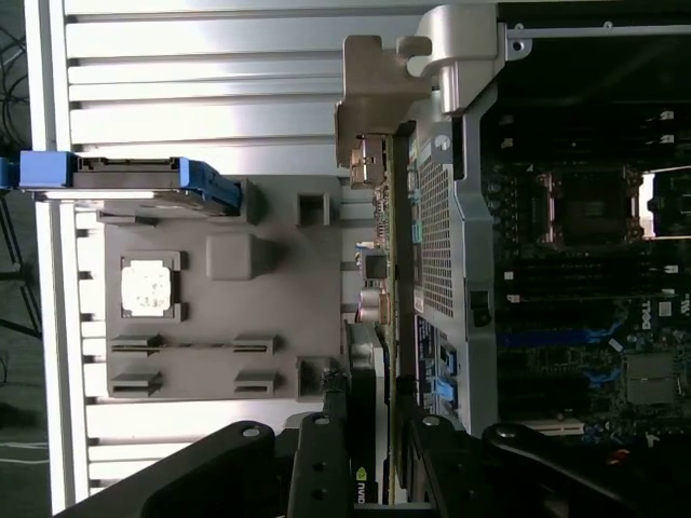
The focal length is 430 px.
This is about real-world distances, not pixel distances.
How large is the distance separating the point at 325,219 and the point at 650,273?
0.987 feet

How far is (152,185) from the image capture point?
24.4 cm

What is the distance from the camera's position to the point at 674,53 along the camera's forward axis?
27.7 centimetres

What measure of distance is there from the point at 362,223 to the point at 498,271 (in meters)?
0.131

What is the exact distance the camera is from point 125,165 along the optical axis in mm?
244

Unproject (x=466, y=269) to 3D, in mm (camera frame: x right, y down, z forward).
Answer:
(67, 3, 234)

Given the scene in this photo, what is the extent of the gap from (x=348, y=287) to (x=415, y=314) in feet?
0.220

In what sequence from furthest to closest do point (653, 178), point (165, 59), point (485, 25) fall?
point (165, 59) > point (653, 178) > point (485, 25)

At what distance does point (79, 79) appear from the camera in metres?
0.398

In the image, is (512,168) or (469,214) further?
(512,168)

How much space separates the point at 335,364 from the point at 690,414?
0.336m

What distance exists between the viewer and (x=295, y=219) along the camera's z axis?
35.8 cm

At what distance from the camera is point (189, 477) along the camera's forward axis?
82mm

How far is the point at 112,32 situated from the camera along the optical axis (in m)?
0.397

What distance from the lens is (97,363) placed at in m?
0.407

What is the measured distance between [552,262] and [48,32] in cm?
51.9

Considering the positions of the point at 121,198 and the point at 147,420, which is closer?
the point at 121,198

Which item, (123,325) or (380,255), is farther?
(123,325)

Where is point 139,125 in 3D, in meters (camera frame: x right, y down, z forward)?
(-0.193, -0.131, 0.399)

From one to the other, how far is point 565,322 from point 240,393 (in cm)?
30.1

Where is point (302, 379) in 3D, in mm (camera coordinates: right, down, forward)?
(-36, 101, 373)

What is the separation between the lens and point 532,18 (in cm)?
23.1

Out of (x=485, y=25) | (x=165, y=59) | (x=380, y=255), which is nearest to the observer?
(x=380, y=255)
